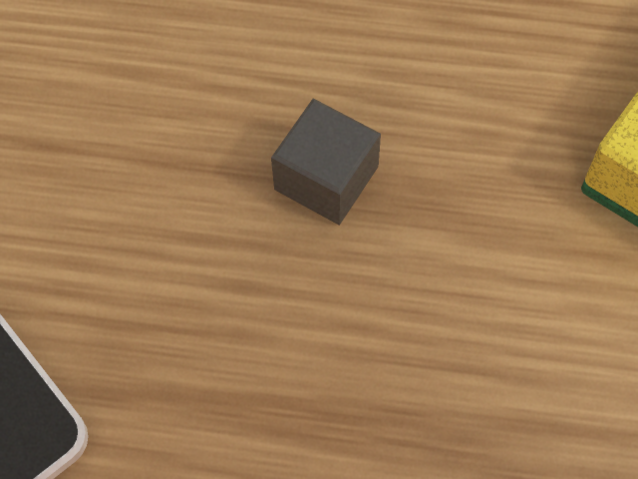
**From the camera, how far is the point at (313, 123)?**
roughly 404 millimeters

**How far away does the block at (326, 161) sit from the point where this was shot?**
roughly 398 millimeters

**How far away from the viewer does the point at (7, 353) sit?**
roughly 392 millimeters

**How far away does the point at (334, 141) sit from the point where this was shot?**
roughly 401 millimeters

